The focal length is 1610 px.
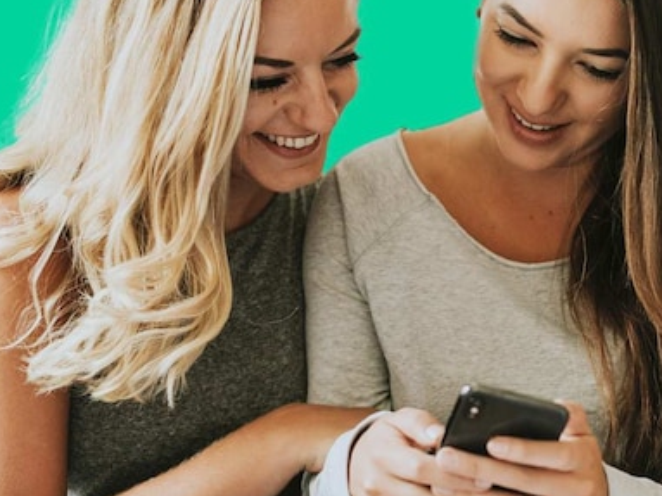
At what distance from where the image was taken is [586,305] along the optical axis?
1534 millimetres

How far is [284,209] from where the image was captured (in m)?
1.61

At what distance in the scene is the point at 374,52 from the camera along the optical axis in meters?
2.43

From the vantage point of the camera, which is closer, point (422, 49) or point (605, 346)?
point (605, 346)

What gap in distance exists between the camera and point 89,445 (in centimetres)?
152

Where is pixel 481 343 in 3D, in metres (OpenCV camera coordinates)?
(0.14, 0.09, 1.54)

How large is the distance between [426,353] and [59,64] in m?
0.44

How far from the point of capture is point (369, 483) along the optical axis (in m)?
1.32

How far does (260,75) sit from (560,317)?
38 centimetres

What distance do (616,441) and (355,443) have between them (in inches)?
11.4

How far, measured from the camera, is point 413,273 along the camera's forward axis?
61.0 inches

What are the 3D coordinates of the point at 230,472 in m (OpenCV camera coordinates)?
(-0.09, 0.20, 1.42)

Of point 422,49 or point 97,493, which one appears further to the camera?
point 422,49

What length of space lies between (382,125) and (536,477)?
1232 mm

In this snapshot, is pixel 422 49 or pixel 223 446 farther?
pixel 422 49

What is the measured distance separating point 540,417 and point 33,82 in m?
0.67

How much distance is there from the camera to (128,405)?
1.51m

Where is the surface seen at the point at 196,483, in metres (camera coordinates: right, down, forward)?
(-0.12, 0.21, 1.42)

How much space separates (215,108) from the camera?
1.41 meters

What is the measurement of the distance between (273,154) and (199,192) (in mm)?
83

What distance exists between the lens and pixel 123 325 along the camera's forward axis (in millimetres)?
1445
